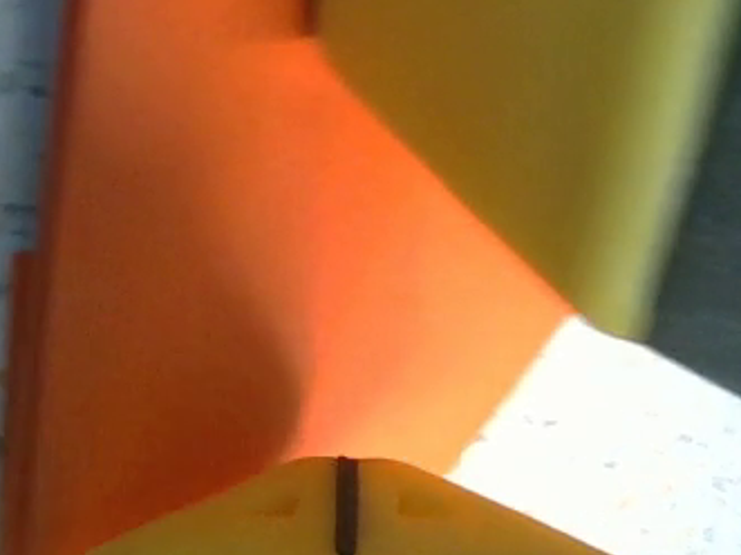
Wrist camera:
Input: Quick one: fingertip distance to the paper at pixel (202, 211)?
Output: approximately 3.7 cm
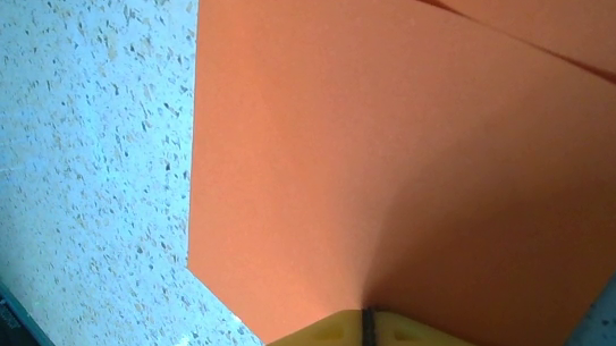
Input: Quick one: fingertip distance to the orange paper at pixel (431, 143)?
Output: approximately 4.4 cm
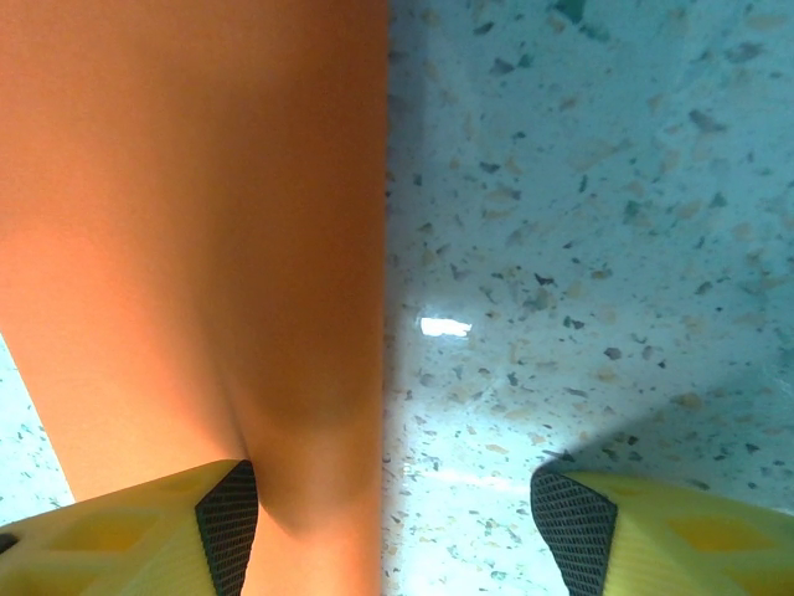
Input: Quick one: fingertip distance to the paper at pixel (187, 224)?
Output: approximately 6.1 cm
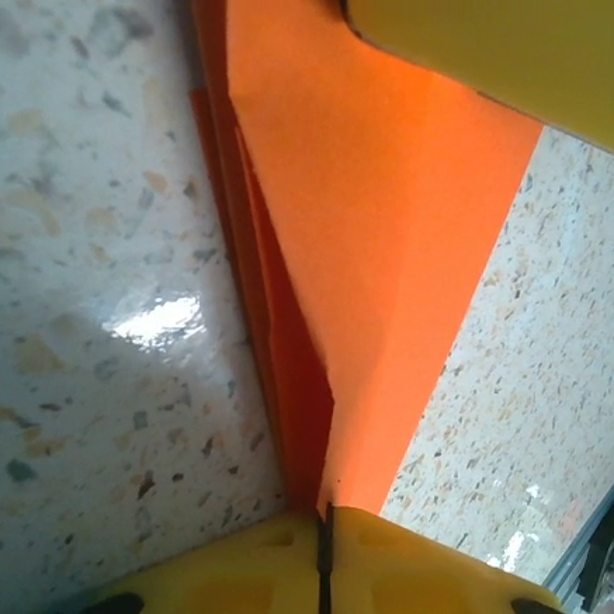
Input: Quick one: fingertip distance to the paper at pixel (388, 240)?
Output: approximately 5.1 cm
